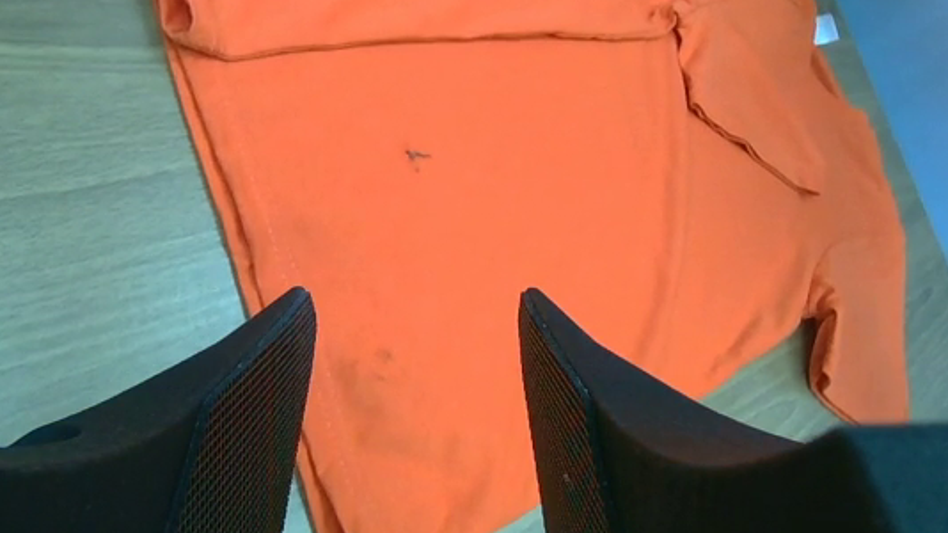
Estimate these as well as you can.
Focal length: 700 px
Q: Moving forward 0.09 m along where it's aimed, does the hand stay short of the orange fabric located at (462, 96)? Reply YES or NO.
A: YES
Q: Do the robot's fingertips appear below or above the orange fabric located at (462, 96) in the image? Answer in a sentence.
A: The robot's fingertips appear below the orange fabric located at (462, 96) in the image.
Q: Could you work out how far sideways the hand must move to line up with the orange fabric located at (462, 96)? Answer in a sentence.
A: The lateral move that lines the hand up with the orange fabric located at (462, 96) is 1.7 cm right.
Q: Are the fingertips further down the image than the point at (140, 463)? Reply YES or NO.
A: NO.
